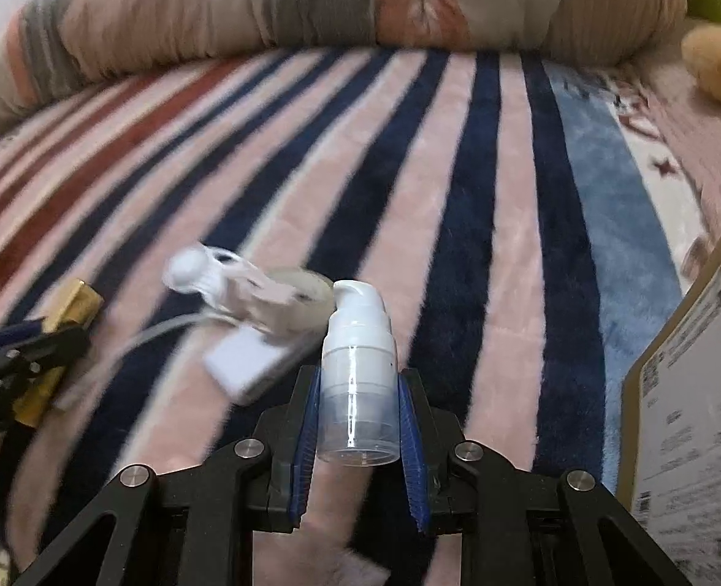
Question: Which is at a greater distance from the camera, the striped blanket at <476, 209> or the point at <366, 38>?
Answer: point at <366, 38>

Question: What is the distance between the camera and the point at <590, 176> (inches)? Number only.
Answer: 9.5

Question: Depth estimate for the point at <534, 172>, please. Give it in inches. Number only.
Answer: 9.7

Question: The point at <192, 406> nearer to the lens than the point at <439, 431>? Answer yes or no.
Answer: No

